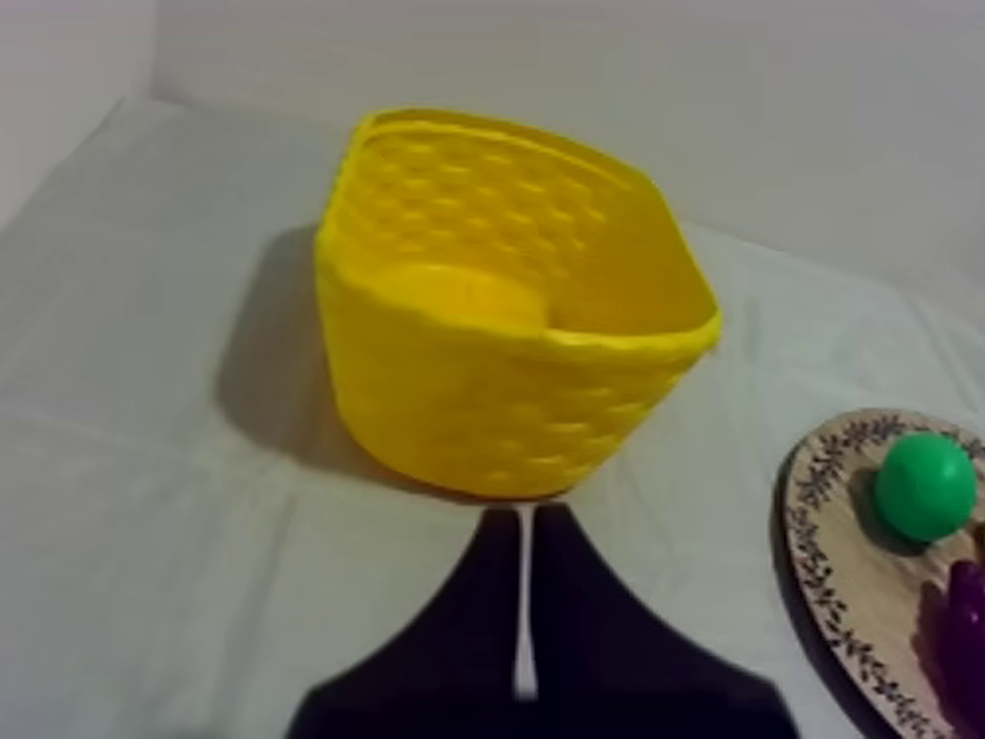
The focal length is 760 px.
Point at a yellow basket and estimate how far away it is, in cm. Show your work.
Position in the image: (455, 372)
Edge pixels: (317, 250), (683, 372)
Apparent size = √((683 - 317)² + (372 - 250)²) = 386 px
Actual size ≈ 16.6 cm
Distance = focal length × actual size / apparent size = 760 × 16.6 / 386 = 32.7 cm
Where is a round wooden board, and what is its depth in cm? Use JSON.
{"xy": [871, 580], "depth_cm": 39.0}
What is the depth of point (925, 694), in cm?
32.6
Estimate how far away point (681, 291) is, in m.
0.391
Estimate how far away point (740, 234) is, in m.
0.708
